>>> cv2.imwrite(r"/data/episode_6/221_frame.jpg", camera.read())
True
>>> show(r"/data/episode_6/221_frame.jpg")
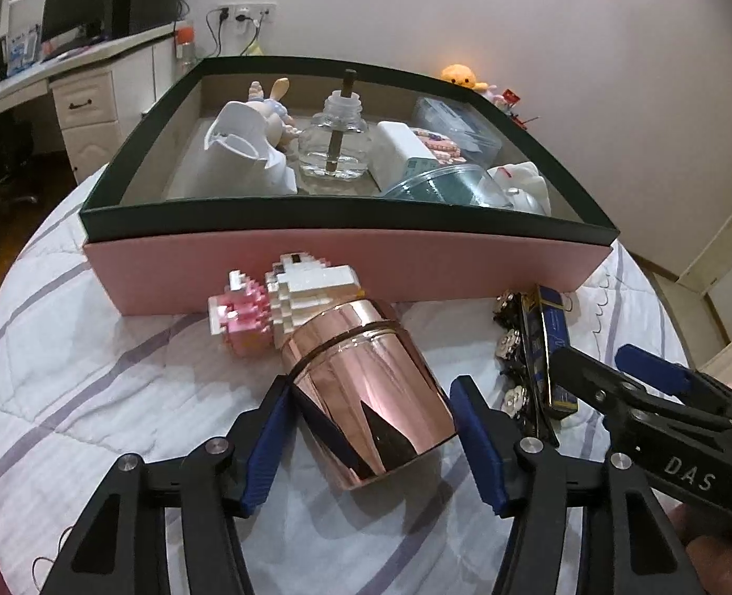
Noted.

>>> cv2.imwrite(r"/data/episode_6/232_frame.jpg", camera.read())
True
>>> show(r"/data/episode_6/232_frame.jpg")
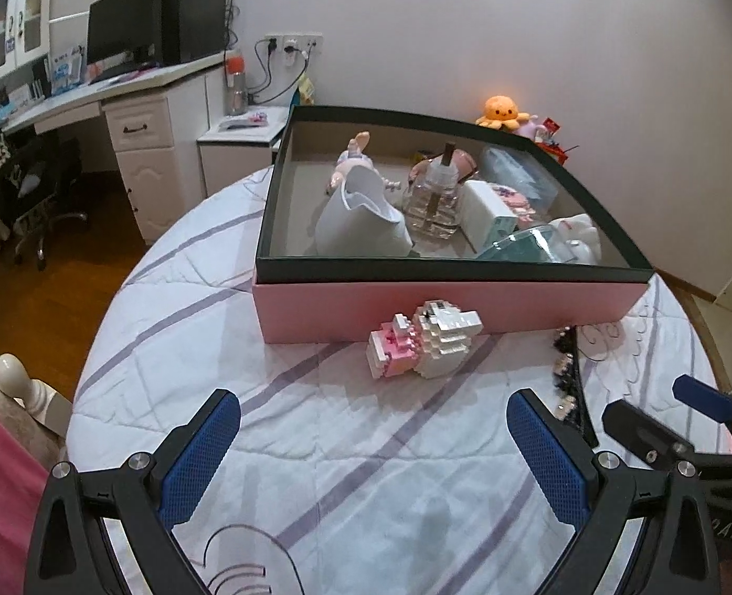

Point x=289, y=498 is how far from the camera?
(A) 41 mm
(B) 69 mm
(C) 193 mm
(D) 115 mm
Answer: D
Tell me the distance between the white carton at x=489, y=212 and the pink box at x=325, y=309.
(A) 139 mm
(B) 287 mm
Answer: A
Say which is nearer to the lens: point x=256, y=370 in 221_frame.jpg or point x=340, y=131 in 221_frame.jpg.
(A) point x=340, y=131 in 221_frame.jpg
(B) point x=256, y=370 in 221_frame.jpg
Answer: B
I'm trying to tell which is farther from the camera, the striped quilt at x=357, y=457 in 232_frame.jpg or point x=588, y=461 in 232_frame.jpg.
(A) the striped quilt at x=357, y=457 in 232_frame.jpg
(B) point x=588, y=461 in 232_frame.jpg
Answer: A
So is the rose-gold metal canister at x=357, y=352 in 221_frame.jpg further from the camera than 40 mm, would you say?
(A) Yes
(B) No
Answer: A
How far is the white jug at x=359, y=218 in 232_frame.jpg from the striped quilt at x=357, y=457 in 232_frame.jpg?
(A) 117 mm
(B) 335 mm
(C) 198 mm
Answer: A
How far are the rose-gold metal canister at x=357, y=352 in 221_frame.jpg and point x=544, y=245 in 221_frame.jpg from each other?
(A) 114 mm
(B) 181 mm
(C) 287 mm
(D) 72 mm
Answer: A
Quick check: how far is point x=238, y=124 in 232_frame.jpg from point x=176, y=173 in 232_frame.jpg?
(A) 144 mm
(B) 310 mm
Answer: B
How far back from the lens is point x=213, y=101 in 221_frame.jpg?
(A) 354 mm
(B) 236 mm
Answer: B
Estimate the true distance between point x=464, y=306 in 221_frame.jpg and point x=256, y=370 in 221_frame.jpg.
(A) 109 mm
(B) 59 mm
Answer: A
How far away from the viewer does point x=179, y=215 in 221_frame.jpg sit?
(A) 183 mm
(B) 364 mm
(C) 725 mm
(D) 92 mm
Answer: D
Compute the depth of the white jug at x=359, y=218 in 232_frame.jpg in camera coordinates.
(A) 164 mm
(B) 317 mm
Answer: A
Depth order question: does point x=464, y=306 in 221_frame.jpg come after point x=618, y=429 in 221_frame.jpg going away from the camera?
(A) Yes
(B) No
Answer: A
